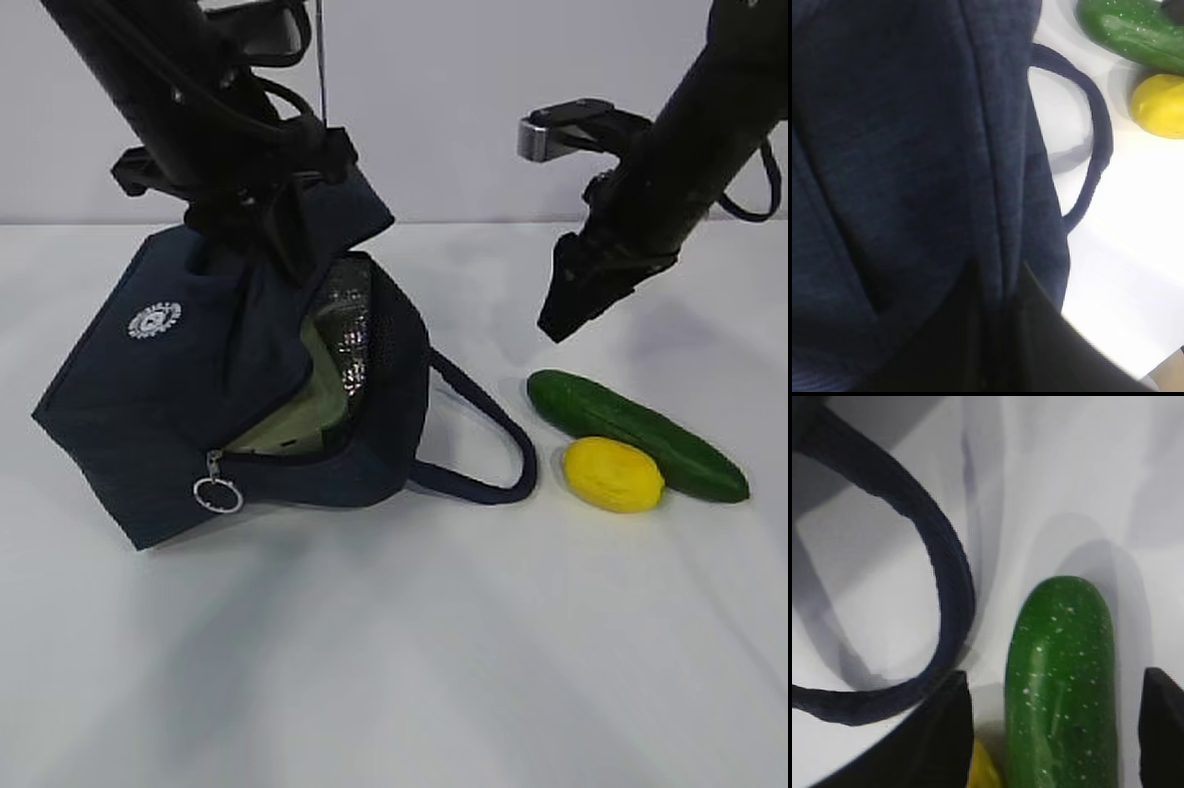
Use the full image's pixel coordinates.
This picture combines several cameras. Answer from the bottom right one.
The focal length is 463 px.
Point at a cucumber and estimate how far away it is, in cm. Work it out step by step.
Pixel: (1062, 715)
Opposite edges: (1005, 713), (1115, 711)
Size in the image = sqrt((1115 - 1005)^2 + (713 - 711)^2) = 110 px
True size: about 4.1 cm
Depth = focal length * true size / size in the image = 463 * 4.1 / 110 = 17.3 cm
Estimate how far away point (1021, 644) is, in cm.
16.8
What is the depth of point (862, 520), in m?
0.220
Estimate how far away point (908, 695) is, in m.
0.207
